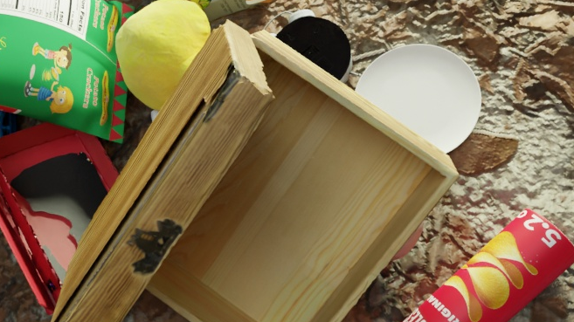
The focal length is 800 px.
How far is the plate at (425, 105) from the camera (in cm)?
88.9
